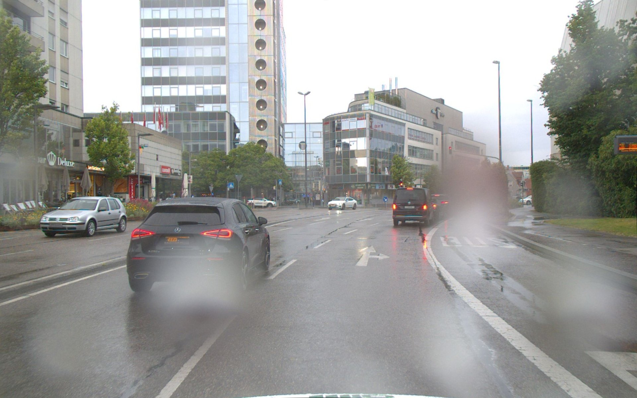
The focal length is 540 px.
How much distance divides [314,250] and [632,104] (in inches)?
925

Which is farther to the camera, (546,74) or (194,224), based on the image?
(546,74)

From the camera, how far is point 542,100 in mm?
32610

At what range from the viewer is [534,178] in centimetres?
4406

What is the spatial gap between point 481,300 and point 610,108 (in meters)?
27.5

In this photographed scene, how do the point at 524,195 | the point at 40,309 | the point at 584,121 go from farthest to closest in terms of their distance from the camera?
the point at 524,195 → the point at 584,121 → the point at 40,309

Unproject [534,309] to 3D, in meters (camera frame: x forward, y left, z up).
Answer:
(7.19, -2.83, -1.45)

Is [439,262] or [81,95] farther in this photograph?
[81,95]

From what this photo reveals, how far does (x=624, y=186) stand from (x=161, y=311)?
91.8 ft

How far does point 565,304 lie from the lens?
7327mm

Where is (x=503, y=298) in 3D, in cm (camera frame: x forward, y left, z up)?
(781, -262, -143)

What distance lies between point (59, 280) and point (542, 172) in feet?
133

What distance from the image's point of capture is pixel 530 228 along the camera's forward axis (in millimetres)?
21202

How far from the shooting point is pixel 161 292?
7.34 metres

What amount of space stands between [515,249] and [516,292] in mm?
6639

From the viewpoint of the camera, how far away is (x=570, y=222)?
23962mm

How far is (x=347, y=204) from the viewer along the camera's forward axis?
60.6 meters

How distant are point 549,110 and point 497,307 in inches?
1205

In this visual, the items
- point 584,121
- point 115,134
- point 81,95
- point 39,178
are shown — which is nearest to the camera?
point 584,121

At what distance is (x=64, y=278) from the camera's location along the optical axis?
31.3 ft

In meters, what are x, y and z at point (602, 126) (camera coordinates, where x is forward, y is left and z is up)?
(30.23, -15.71, 3.71)

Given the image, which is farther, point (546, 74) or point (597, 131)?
point (546, 74)

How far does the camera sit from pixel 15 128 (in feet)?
103
